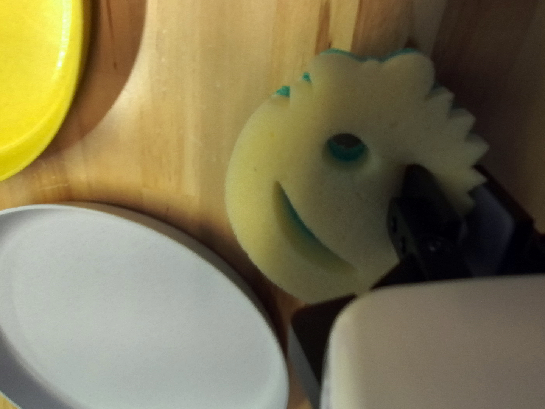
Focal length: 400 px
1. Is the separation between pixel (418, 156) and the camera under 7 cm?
Nope
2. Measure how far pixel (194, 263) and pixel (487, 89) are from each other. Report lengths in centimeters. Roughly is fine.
19 cm
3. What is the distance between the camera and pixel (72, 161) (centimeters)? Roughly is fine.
24 cm
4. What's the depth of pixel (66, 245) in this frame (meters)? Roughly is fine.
0.27 m
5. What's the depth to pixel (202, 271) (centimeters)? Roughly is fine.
26 cm
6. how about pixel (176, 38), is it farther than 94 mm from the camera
Yep
